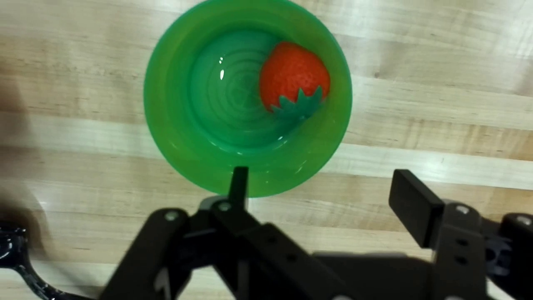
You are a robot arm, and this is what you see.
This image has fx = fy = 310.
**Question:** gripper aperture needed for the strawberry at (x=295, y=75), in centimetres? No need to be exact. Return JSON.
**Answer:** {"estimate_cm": 4}

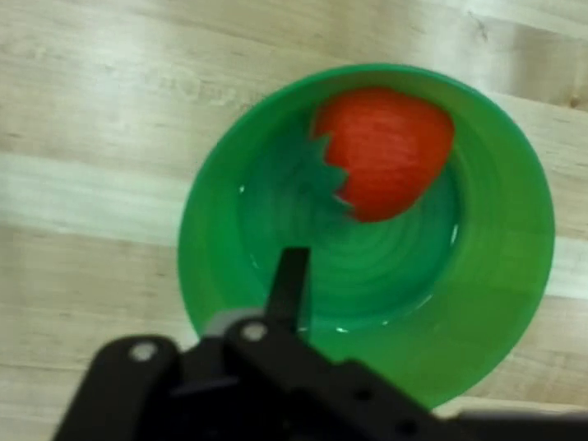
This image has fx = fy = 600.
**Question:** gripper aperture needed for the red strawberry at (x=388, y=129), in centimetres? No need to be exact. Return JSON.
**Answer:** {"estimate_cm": 4}

